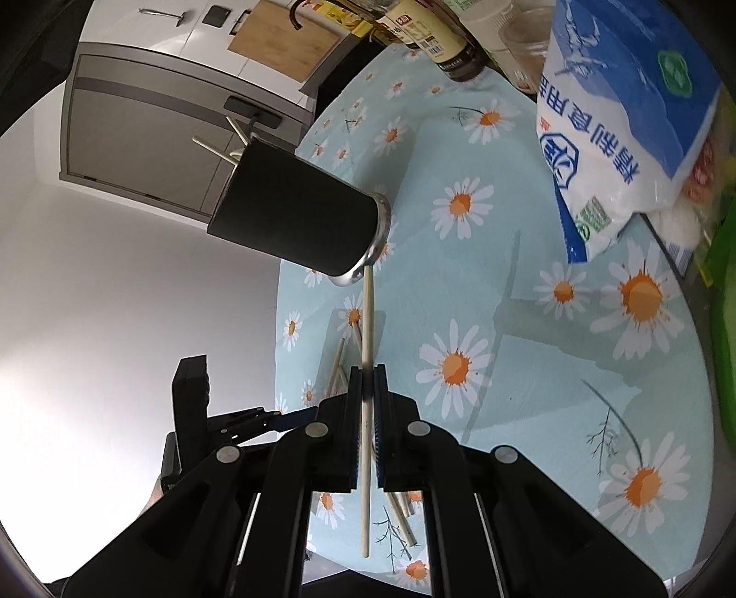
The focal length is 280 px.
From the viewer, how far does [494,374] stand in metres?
0.163

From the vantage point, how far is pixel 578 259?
0.133 meters

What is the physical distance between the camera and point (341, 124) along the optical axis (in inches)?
19.11

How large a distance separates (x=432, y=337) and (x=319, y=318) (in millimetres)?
176

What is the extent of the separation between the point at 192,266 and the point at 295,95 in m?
1.071

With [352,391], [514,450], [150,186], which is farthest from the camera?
[150,186]

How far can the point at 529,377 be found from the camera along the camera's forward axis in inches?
5.69

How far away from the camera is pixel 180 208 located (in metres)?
1.341

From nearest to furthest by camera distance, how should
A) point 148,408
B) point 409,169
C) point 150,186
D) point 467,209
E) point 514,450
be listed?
point 514,450, point 467,209, point 409,169, point 148,408, point 150,186

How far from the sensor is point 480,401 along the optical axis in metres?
0.166

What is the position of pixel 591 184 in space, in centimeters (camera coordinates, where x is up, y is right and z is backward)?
(6.6, 12.5, -10.7)

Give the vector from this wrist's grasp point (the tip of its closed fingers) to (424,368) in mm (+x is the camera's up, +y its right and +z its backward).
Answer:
(-12, 44, -80)

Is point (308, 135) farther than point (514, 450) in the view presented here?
Yes

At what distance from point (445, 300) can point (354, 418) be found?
145mm

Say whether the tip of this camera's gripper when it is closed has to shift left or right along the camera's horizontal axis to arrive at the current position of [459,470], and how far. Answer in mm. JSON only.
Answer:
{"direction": "right", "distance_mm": 23}

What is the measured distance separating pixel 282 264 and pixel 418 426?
47.2cm

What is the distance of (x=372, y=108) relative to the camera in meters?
0.399

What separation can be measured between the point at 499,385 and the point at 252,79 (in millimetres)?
1290

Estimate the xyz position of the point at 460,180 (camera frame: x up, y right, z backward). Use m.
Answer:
(0.110, 0.084, -0.222)

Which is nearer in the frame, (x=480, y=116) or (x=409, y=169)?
(x=480, y=116)

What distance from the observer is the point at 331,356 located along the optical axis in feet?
1.015

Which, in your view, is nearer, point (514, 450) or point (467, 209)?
point (514, 450)

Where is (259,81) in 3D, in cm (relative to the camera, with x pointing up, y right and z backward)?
(91.5, -43.2, -82.5)

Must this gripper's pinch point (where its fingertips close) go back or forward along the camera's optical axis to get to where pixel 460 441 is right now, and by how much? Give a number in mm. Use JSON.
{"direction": "forward", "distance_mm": 38}

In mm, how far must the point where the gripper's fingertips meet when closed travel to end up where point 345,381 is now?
154

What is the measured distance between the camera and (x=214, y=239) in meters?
1.552

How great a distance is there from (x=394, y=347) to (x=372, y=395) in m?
0.126
